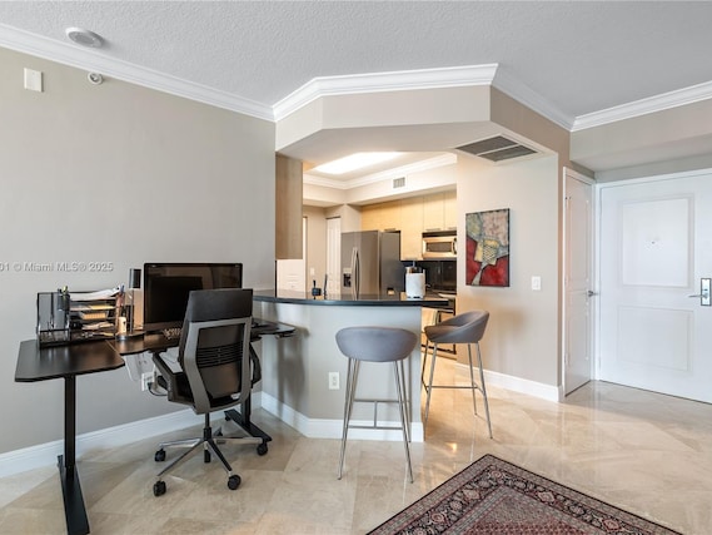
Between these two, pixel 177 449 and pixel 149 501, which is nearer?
pixel 149 501

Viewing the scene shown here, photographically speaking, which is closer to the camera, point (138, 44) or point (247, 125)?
point (138, 44)

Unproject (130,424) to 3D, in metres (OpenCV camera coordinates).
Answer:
(-1.61, 1.12, 2.66)

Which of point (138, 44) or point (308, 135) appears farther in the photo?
point (308, 135)

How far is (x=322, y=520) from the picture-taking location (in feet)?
6.11

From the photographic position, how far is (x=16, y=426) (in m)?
2.27

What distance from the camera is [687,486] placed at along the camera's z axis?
7.09 feet

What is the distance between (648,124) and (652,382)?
2.48 m

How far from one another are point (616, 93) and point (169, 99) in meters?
3.50

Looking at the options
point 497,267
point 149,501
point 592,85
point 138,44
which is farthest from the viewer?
point 497,267

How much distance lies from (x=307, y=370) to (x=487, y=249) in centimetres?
231

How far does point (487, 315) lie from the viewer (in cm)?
285

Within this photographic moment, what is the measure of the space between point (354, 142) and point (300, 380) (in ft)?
6.49

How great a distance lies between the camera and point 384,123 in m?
2.73

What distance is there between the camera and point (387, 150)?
3.34 metres

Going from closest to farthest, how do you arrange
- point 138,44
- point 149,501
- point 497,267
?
point 149,501
point 138,44
point 497,267

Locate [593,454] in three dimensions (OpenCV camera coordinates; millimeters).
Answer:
(1592, 1249, 2516)

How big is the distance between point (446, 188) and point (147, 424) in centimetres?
416

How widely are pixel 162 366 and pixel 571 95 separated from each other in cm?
360

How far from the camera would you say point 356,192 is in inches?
241

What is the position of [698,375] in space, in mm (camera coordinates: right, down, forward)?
(3180, 999, 3493)

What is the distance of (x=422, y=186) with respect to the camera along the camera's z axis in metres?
5.05

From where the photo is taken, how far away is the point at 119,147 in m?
2.61
